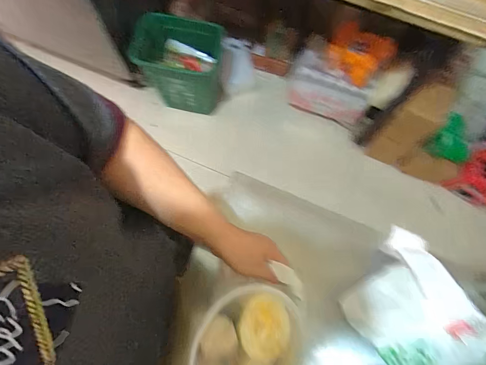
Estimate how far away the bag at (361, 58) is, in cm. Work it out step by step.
Endpoints: (336, 29), (380, 68)
True size ≈ 23.1 cm
Size in pixels = √((380 − 336)² + (68 − 29)²) = 59 px
Focal length ≈ 290 px
Distance = focal length × true size ÷ size in pixels = 290 × 23.1 ÷ 59 = 113.5 cm
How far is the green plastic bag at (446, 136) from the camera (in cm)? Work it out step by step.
Endpoints: (462, 116), (429, 154)
True size ≈ 20.5 cm
Size in pixels = √((462 − 429)² + (154 − 116)²) = 50 px
Distance = focal length × true size ÷ size in pixels = 290 × 20.5 ÷ 50 = 118.9 cm
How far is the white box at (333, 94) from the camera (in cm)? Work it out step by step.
Endpoints: (289, 74), (366, 105)
True size ≈ 37.4 cm
Size in pixels = √((366 − 289)² + (105 − 74)²) = 83 px
Distance = focal length × true size ÷ size in pixels = 290 × 37.4 ÷ 83 = 130.7 cm
